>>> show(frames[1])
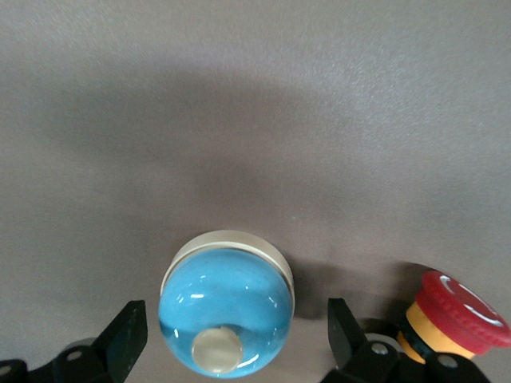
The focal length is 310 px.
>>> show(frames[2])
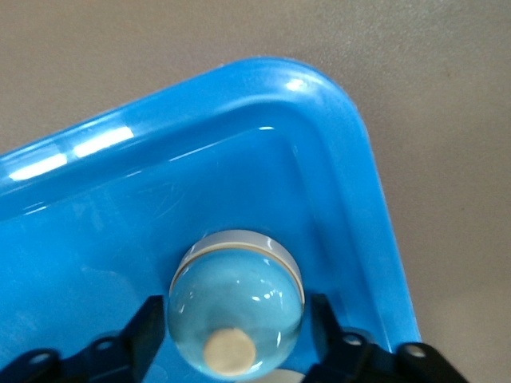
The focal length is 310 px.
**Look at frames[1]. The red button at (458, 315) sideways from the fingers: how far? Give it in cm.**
Right by 9.1 cm

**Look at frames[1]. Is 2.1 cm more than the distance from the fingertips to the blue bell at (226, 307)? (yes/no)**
No

